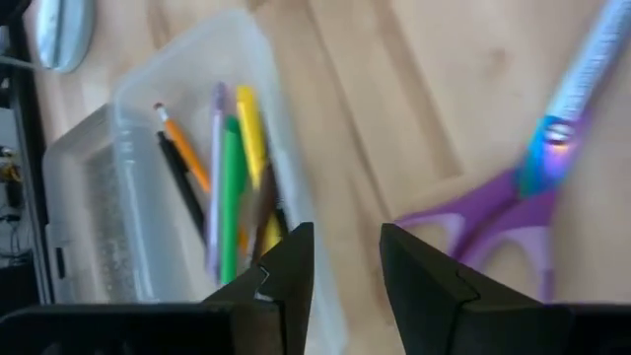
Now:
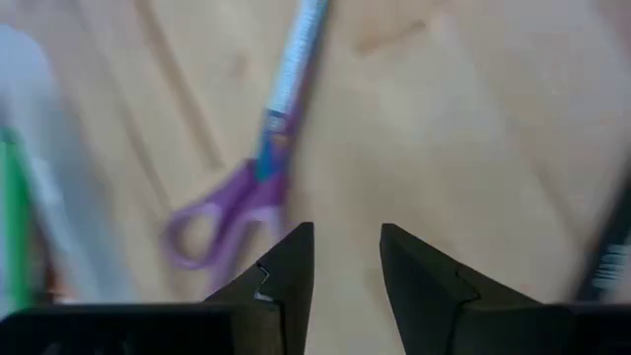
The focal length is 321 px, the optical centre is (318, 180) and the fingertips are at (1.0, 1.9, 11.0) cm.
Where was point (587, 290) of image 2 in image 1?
out of view
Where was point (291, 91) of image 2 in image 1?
[587, 93]
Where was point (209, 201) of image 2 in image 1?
[447, 210]
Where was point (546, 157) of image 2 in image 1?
out of view
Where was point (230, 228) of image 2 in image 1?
[474, 244]
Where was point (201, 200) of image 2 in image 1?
[436, 207]
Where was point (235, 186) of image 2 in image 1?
[490, 198]
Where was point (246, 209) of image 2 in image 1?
[501, 226]
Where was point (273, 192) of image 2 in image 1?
[542, 209]
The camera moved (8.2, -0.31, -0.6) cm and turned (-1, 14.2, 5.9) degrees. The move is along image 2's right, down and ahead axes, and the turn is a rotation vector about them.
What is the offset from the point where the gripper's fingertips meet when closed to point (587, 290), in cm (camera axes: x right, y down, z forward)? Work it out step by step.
Same point in image 1: out of view, so can't triangulate
Depth by eye ≈ 12.9 cm
Right of the camera ≈ 11.0 cm
Down from the camera ≈ 4.5 cm
From the fingertips = (right, down, depth) − fingertips = (11.0, 4.5, 12.9) − (1.0, 1.9, 11.0) = (10.0, 2.6, 1.9) cm
Between the fingers? no
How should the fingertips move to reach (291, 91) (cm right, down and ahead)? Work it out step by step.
Same point in image 1: (587, 93)
Lens distortion: small
With the camera's turn undone = (587, 93) rotated by (1, -14.2, -5.9) degrees = (465, 81)
Disparity in x = 465 − 291 = 174 px
Pixels from centre = 465 − 318 = 147 px
Depth = (focal length × move right − pixels from centre × move ahead) ÷ disparity = (321 × 8.2 − 147 × (-0.6)) ÷ 174 = (2632.2 − (-88.2)) ÷ 174 = 2720.4 ÷ 174 = 15.6 cm
Right of the camera = (x − centre x) × depth ÷ focal length = (291 − 318) × 15.6 ÷ 321 = -1.3 cm
Down from the camera = (y − centre y) × depth ÷ focal length = (91 − 180) × 15.6 ÷ 321 = -4.3 cm
From the fingertips = (right, down, depth) − fingertips = (-1.3, -4.3, 15.6) − (1.0, 1.9, 11.0) = (-2.3, -6.2, 4.6) cm
Between the fingers? no
